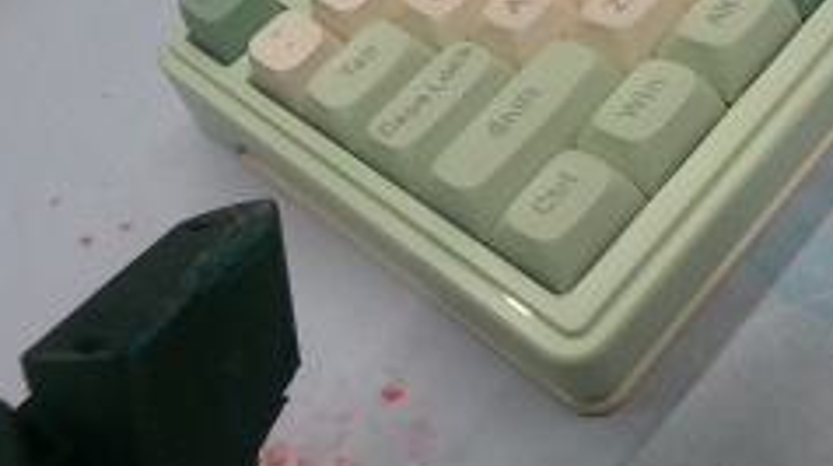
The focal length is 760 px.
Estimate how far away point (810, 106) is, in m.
0.135
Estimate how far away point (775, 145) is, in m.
0.132
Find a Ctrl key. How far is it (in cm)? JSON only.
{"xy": [575, 208], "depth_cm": 12.5}
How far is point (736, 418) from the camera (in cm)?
13.0
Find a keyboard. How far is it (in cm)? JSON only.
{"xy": [544, 68], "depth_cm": 14.2}
